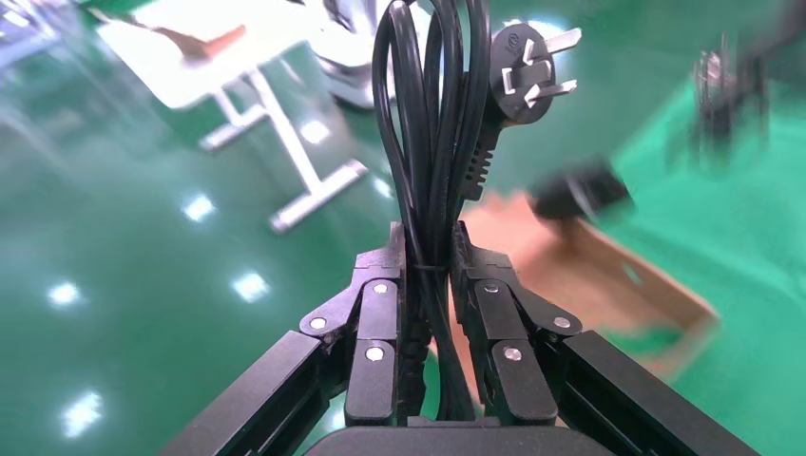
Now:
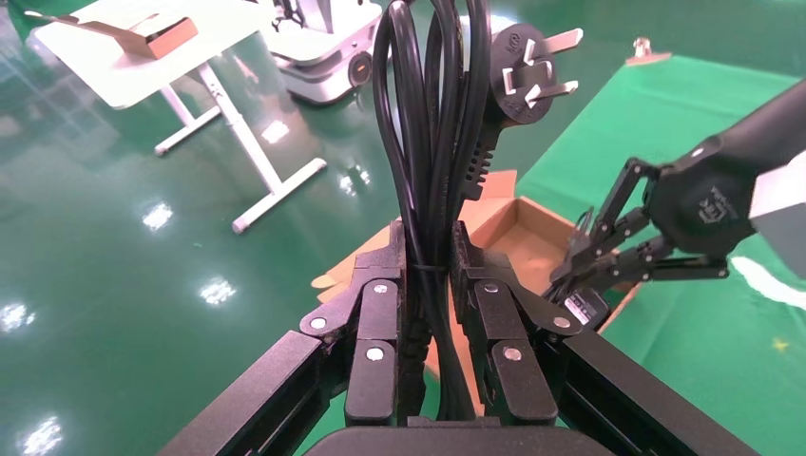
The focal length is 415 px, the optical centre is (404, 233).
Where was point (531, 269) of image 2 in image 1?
[582, 292]
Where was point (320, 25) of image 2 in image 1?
[367, 30]
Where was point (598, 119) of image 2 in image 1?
[660, 134]
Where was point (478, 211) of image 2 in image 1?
[527, 227]
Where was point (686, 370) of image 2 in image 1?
[761, 420]
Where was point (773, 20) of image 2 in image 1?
out of view
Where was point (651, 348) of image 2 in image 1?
[718, 390]
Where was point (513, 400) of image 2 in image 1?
on the gripper
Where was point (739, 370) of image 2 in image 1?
out of view
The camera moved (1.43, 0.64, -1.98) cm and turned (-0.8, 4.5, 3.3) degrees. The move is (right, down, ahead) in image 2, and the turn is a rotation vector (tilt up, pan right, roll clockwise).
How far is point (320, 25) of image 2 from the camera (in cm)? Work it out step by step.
Same point in image 1: (367, 30)
Lens distortion: small
With the camera's turn undone = (367, 30) rotated by (0.8, -4.5, -3.3) degrees = (321, 24)
Shift in x = 321 − 320 = 1 px, too small to triangulate
Depth by eye ≈ 205.4 cm
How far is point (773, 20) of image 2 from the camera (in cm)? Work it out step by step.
Same point in image 1: out of view, so can't triangulate
Depth by eye ≈ 191.7 cm
